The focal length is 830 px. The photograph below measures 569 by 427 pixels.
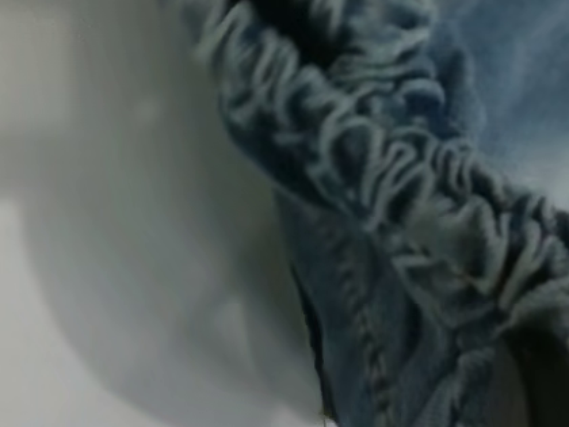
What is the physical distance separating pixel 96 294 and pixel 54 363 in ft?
0.070

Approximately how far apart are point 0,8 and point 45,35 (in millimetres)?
12

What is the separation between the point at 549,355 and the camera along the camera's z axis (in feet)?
0.383

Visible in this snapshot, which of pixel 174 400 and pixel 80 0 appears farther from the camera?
pixel 174 400

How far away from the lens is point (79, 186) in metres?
0.210

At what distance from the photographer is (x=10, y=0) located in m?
0.180

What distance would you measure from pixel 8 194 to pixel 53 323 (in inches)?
1.60

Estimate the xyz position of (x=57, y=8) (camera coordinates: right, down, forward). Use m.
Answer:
(-0.051, -0.047, 0.189)

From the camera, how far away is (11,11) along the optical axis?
0.595 feet

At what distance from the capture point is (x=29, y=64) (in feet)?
0.619

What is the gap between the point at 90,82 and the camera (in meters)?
0.201

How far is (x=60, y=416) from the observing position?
0.232 meters

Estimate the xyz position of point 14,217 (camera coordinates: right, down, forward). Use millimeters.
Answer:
(-65, 1, 199)

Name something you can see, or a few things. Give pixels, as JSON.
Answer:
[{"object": "ruffled waistband", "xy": [380, 155]}]

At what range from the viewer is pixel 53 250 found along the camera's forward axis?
0.692 ft

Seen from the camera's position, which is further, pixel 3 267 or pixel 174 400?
pixel 174 400

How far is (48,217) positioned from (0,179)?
0.057 ft
